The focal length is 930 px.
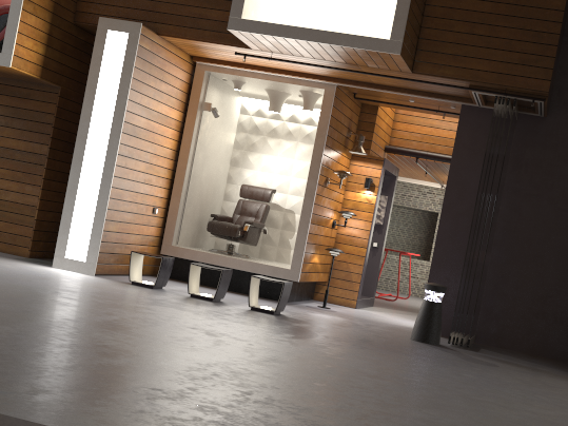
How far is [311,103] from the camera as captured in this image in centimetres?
1307

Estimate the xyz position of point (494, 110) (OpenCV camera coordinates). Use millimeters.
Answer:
(2487, -1212, 10928)

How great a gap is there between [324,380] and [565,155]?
650 centimetres

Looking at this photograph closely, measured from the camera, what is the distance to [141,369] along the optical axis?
5.64 metres

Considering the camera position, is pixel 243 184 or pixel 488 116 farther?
pixel 243 184

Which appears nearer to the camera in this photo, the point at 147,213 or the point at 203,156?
the point at 147,213

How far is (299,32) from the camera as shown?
34.1 feet

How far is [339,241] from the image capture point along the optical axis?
14109 millimetres

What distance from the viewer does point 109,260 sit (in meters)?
11.7

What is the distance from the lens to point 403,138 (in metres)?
15.4

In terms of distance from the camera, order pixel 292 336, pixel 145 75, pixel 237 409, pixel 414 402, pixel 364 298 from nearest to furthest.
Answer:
pixel 237 409
pixel 414 402
pixel 292 336
pixel 145 75
pixel 364 298

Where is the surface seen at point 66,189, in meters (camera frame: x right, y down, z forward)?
(-2.62, -0.28, 11.52)

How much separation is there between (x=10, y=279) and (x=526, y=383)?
5042 mm

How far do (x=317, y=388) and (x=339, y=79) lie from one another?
6.89m

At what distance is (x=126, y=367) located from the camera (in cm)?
562

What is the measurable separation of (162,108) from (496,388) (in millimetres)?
6380

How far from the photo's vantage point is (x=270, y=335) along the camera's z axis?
856cm

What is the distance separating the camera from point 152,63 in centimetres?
1187

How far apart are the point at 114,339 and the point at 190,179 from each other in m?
6.68

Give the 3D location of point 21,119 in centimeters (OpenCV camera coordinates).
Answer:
(-337, -119, 1230)

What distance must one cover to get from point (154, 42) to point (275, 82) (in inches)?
72.8

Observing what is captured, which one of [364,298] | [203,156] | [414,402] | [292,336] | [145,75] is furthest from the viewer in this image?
[364,298]

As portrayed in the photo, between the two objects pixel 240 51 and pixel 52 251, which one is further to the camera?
pixel 52 251
